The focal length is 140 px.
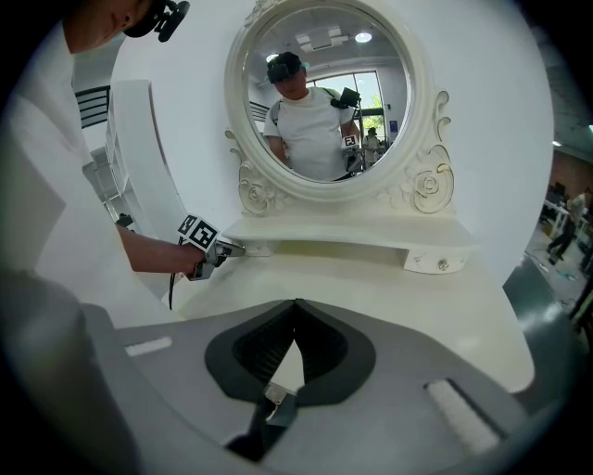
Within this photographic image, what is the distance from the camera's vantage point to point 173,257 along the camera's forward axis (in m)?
0.261

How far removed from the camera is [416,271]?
282mm

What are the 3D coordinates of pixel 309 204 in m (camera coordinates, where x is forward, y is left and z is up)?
(0.423, -0.041, 0.094)

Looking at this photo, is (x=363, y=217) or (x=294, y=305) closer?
(x=294, y=305)

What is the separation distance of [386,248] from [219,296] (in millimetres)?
510

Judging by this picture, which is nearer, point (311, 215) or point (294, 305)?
point (294, 305)

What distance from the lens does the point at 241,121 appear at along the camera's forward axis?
34.5 cm

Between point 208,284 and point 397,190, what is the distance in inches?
24.41

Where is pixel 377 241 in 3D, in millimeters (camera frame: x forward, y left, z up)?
(286, -180, -15)

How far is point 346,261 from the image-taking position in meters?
0.379

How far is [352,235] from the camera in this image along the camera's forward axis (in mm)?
322

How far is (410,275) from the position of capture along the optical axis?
0.932ft

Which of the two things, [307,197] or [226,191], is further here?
[226,191]

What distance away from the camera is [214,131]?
421mm

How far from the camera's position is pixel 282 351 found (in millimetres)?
90

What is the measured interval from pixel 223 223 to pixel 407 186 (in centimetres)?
79.7

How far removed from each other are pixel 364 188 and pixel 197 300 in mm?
564
